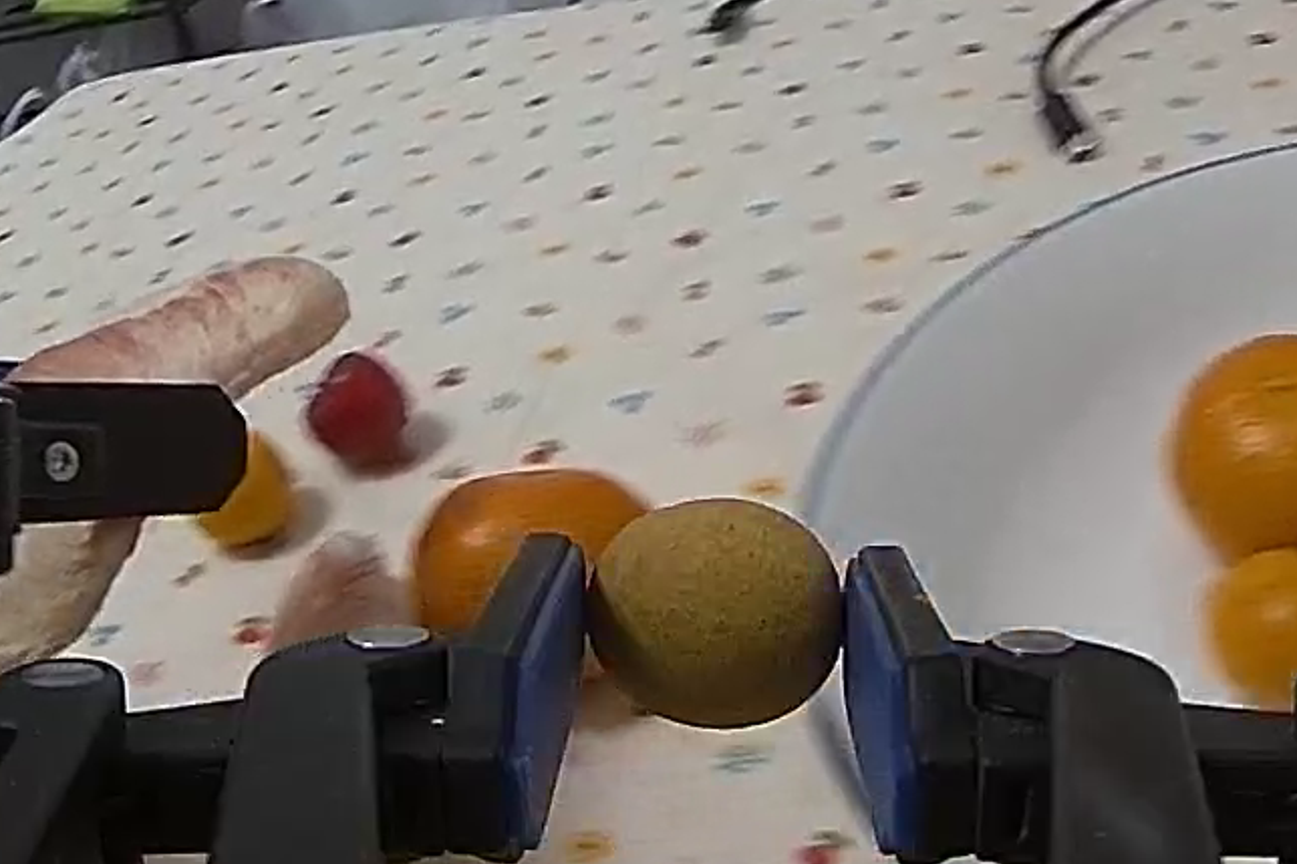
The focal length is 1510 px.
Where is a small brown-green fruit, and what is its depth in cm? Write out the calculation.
Position in the image: (717, 607)
Opposite edges: (715, 500), (715, 728)
Span in the image = 728 − 500 = 228 px
Real span ≈ 2.2 cm
Distance from the camera = focal length × real span / span in the image = 1510 × 2.2 / 228 = 14.6 cm
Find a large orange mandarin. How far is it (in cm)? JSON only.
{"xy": [1287, 434], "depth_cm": 21.6}
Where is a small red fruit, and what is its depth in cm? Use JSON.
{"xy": [359, 407], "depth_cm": 31.7}
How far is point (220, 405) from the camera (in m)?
0.201
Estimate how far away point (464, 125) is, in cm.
48.2
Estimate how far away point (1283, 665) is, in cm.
19.7
